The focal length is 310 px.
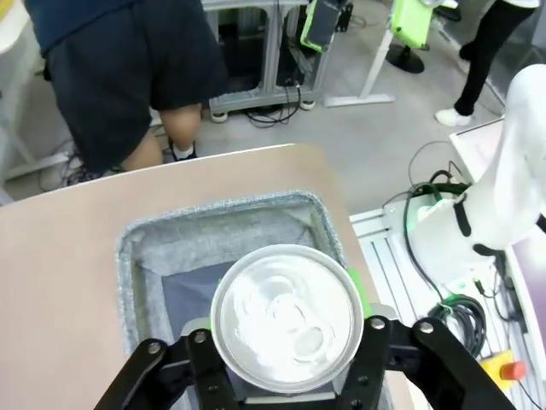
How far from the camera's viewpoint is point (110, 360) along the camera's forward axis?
0.30 metres

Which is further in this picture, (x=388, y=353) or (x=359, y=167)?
(x=359, y=167)

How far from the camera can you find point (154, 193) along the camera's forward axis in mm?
404

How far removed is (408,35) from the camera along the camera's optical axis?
12.3cm

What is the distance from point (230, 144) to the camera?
4.749ft

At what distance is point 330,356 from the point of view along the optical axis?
8.7cm

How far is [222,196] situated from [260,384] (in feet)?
1.14

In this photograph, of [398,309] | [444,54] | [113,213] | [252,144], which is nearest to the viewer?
[113,213]

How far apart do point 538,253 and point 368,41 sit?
206.0 cm

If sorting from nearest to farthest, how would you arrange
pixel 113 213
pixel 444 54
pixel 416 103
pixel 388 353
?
pixel 388 353 → pixel 113 213 → pixel 416 103 → pixel 444 54

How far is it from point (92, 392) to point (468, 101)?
2129mm

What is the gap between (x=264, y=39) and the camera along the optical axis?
1175 millimetres

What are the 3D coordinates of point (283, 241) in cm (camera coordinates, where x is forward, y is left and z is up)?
(37.8, -1.2, -3.8)

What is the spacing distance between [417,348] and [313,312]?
4.0 centimetres

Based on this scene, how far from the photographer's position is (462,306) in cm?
48.1

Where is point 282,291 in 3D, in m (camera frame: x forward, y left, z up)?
(0.102, -0.003, -0.028)

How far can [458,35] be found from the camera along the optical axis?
2233 mm

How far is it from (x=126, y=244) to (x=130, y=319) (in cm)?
7.8

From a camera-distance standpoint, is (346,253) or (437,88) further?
(437,88)

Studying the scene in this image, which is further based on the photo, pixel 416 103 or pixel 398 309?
pixel 416 103

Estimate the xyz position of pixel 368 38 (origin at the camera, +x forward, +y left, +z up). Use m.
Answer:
(2.051, -0.723, 1.321)

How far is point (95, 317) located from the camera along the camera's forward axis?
32.0cm

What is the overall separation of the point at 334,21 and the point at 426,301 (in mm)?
492
